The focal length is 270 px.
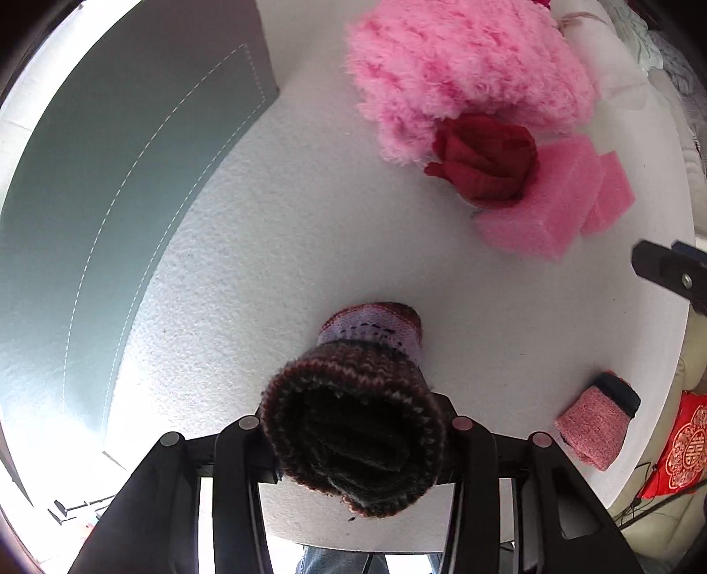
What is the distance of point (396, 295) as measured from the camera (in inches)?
4.92

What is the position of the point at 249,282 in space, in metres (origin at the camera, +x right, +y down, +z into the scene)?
(-0.049, -0.009, 0.120)

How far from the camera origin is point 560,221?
0.270 ft

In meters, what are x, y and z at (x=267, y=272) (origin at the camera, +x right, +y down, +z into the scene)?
(-0.041, -0.014, 0.120)

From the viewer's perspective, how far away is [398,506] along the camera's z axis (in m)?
0.06

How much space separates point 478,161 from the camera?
0.09 m

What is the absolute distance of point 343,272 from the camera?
122 millimetres

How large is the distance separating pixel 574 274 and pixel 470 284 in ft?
0.27

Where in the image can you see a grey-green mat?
(111,199)

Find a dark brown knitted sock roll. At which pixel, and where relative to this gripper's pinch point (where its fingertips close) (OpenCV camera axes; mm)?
(354, 437), offset (0, -1, -69)

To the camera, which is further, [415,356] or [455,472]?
[415,356]

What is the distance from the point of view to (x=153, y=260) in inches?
4.34

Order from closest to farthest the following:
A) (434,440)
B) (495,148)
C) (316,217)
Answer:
(434,440) → (495,148) → (316,217)

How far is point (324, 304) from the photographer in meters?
0.12

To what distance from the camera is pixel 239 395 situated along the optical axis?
12.4 cm

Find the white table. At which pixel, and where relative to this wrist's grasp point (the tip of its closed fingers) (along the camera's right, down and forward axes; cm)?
(274, 265), offset (-3.7, -5.1, -1.1)

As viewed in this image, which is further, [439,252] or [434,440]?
[439,252]

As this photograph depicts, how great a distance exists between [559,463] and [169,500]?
103mm

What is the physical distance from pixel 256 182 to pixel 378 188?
0.06 metres

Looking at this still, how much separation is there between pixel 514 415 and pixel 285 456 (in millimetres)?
141
